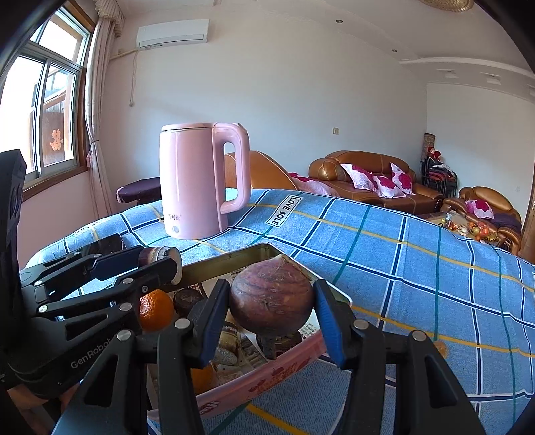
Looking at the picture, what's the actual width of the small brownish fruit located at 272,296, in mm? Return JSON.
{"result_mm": 47}
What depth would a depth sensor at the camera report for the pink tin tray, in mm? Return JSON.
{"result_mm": 101}
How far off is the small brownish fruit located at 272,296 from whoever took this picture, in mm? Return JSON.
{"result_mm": 102}
